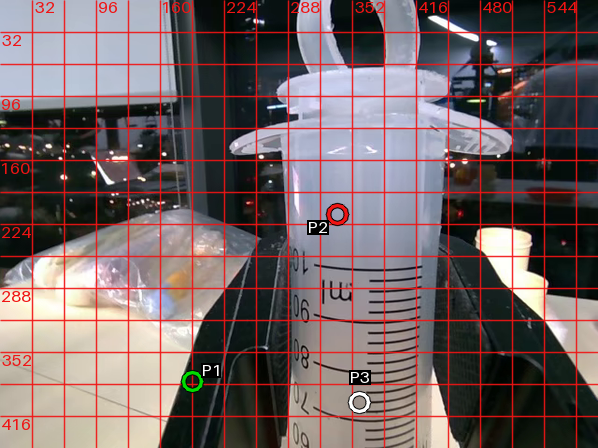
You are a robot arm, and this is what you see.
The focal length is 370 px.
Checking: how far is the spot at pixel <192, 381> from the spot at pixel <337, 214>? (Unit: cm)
3.9 centimeters

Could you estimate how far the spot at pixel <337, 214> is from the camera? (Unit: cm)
7.2 centimeters

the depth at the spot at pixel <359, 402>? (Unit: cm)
7.5 centimeters

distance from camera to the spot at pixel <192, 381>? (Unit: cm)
5.8 centimeters

